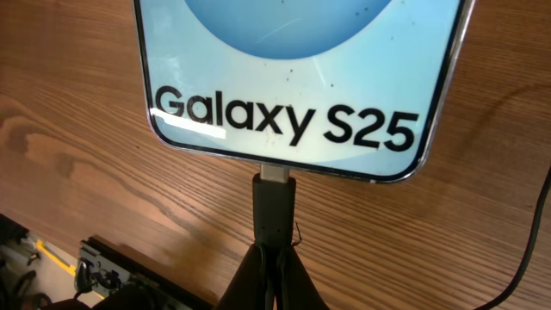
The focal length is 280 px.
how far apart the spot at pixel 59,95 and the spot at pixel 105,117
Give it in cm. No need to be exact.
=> Straight line: 11 centimeters.
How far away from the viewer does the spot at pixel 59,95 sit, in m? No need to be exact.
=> Somewhere near 0.47 meters.
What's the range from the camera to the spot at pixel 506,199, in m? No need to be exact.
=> Roughly 0.27 meters from the viewpoint.
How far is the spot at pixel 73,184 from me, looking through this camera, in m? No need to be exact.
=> Close to 0.48 meters.
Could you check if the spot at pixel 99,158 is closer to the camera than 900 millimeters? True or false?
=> true
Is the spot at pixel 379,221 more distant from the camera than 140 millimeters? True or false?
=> true
